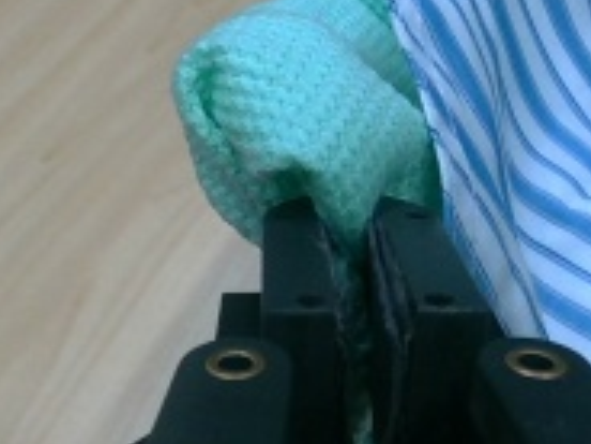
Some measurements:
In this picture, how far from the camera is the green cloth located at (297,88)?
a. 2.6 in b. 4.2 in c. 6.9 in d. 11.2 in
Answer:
b
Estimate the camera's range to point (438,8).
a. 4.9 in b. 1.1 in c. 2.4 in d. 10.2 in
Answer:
a
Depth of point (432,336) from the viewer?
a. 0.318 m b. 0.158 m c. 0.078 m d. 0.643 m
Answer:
c
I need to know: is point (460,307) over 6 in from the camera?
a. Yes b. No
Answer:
b
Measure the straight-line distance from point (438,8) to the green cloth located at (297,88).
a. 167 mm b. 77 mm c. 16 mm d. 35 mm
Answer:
d
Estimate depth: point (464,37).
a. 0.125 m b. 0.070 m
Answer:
a
